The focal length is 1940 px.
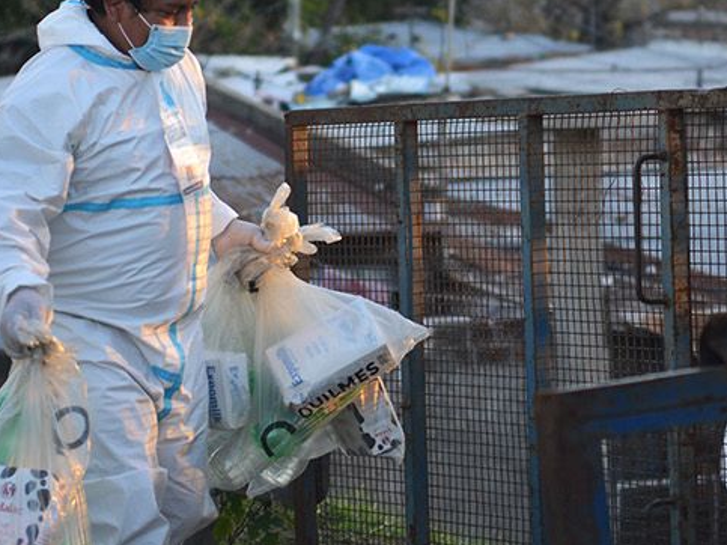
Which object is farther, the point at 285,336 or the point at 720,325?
the point at 285,336

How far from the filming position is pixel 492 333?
4969mm

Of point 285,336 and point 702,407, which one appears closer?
point 702,407

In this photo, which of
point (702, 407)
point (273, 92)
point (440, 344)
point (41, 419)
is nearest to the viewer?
point (702, 407)

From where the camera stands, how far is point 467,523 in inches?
201

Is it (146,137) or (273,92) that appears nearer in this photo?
(146,137)

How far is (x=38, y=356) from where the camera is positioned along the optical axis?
14.0 feet

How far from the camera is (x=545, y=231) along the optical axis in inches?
190

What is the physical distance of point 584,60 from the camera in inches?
1388

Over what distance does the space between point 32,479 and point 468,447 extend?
1.28 meters

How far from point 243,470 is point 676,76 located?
26140mm

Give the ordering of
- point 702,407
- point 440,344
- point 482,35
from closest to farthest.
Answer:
point 702,407 → point 440,344 → point 482,35

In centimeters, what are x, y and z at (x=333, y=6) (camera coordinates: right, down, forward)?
(-63, -555, 4023)

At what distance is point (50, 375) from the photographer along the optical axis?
4296mm

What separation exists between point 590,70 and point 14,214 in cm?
2847

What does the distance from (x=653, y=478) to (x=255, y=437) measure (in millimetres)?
1025

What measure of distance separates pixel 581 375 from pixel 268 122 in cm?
1452

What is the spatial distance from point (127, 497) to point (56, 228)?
0.64 meters

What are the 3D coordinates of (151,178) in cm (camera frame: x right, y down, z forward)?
(-50, -22, 452)

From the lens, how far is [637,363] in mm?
4689

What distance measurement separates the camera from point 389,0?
165 feet

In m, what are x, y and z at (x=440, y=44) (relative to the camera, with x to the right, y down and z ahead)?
(1.67, -4.97, 42.03)

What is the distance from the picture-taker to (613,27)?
45.1 m
